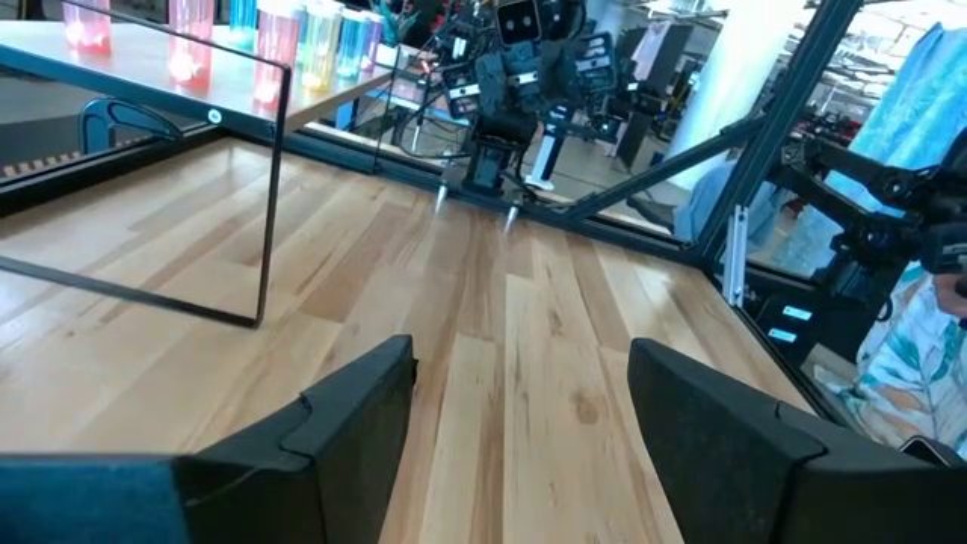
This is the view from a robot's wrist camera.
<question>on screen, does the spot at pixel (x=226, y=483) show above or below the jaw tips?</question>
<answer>In the picture, the spot at pixel (x=226, y=483) is below the jaw tips.</answer>
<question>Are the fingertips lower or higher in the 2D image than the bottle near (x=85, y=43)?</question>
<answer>The fingertips are lower in the 2D image.</answer>
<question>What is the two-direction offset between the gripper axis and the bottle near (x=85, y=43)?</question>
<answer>Go 26.4 cm left and 8.9 cm up.</answer>
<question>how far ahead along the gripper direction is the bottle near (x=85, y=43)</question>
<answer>Approx. 24.0 cm.</answer>
